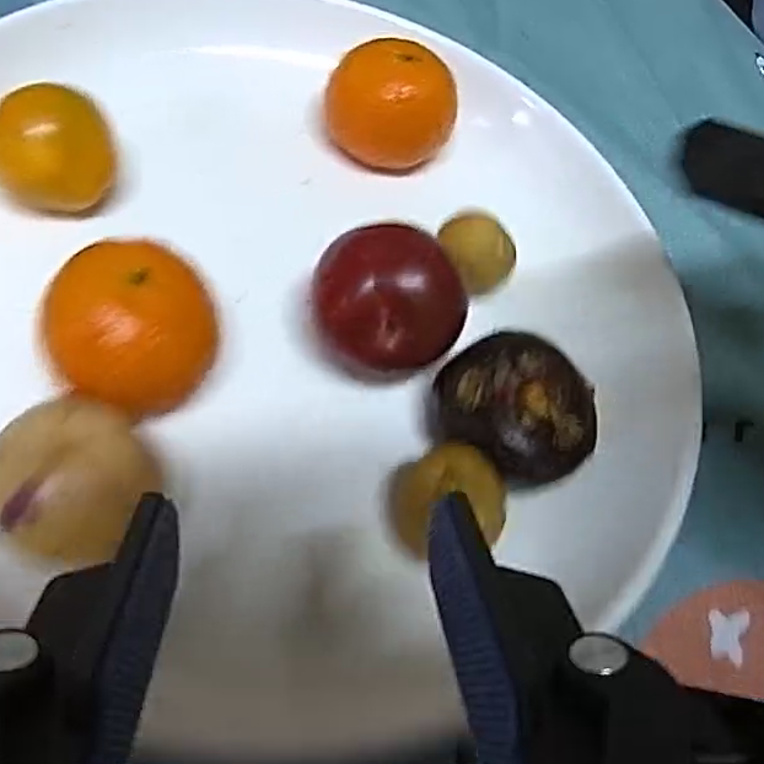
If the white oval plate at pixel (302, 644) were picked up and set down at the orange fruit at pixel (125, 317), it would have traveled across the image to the left.
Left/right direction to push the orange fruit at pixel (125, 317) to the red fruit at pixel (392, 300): right.
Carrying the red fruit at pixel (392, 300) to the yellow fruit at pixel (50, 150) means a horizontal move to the left in the frame.
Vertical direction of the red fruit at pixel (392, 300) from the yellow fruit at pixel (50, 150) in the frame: down
